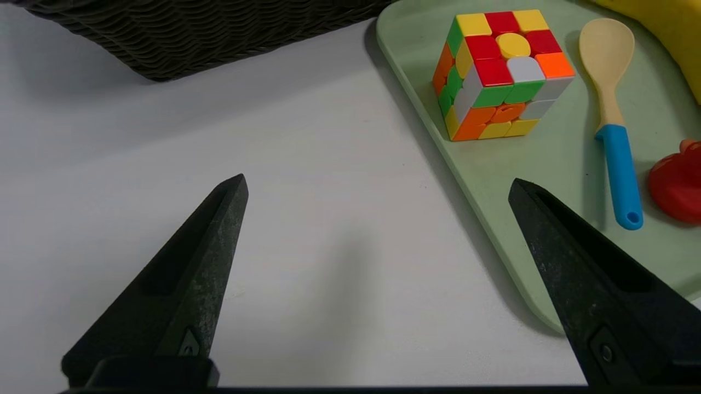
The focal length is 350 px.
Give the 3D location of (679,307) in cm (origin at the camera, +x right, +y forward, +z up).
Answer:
(6.7, 7.1, -2.2)

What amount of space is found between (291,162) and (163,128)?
92 mm

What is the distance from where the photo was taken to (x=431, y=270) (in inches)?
8.07

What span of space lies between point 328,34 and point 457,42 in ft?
0.370

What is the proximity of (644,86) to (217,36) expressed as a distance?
1.029 feet

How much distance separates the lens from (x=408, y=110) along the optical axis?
251 mm

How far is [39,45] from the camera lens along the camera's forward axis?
0.871 ft

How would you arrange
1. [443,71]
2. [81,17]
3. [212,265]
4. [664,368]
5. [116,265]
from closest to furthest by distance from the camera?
[664,368] < [212,265] < [81,17] < [116,265] < [443,71]

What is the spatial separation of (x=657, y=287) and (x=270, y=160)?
20.1 cm

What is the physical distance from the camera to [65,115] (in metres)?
0.241

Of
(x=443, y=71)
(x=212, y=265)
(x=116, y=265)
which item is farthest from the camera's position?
(x=443, y=71)

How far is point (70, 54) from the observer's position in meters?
0.263

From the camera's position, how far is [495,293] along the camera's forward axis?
0.201m

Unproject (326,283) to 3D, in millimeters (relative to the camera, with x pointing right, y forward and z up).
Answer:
(-13, 200, -48)

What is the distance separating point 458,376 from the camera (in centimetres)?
18.3

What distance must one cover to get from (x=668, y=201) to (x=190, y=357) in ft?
0.885

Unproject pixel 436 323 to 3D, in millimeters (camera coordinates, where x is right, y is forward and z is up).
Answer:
(48, 193, -68)

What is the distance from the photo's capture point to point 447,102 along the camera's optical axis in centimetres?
23.5

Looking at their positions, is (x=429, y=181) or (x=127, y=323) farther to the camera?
(x=429, y=181)

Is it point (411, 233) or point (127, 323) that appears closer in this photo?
point (127, 323)

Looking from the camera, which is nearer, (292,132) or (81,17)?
(81,17)

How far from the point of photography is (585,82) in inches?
10.40

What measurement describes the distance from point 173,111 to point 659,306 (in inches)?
10.54
